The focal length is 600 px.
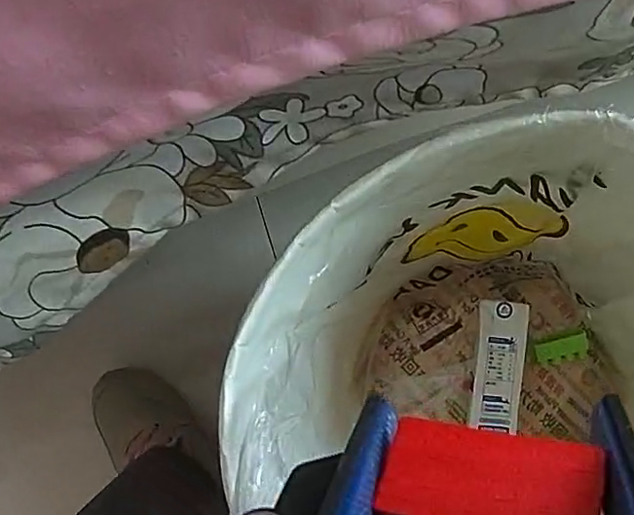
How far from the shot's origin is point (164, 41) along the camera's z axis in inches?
3.99

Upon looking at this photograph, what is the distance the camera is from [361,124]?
0.236 metres

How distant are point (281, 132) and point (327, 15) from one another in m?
0.122

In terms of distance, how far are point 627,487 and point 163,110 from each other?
0.367 ft

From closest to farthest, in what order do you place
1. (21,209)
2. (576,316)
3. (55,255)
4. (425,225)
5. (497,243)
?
1. (21,209)
2. (55,255)
3. (425,225)
4. (497,243)
5. (576,316)

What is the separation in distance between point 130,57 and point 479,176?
0.199 m

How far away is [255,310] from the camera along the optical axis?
22.2 centimetres

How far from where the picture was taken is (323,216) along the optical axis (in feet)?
0.729

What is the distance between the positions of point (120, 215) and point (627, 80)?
1.537 ft

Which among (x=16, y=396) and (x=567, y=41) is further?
(x=16, y=396)

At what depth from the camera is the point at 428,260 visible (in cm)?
39.9

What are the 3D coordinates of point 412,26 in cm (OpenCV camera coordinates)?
(1.8, -4.8, 11.6)

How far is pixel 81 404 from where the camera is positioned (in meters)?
0.542

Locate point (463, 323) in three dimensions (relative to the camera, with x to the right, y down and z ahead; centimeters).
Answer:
(11.9, 5.4, 47.6)

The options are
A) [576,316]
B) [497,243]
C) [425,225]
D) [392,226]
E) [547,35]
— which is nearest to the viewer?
[547,35]

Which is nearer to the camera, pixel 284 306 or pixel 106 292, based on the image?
pixel 284 306

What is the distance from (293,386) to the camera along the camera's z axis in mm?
265

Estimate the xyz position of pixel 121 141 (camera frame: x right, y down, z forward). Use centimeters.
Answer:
(-4.4, -2.4, 12.5)

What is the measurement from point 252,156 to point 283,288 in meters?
0.052

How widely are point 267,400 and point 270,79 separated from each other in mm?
143

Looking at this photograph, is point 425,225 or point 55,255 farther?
point 425,225

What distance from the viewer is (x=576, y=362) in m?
0.449

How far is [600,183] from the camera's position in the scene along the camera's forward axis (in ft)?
0.838
